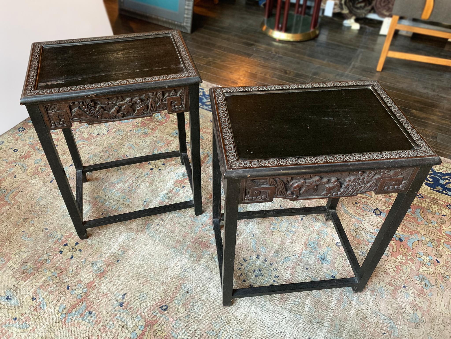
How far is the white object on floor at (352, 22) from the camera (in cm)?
385.7
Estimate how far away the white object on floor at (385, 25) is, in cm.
367.6
